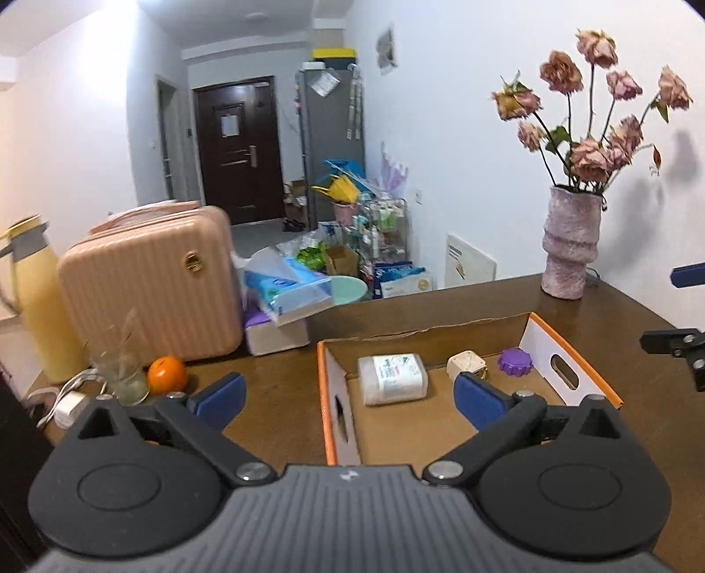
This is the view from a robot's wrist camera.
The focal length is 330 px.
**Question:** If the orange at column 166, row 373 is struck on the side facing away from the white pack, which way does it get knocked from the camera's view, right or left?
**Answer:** right

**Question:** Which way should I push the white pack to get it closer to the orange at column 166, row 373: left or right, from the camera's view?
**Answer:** left

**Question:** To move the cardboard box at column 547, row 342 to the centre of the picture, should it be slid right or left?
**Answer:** left

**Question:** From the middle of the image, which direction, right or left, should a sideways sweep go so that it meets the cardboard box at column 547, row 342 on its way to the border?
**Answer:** right

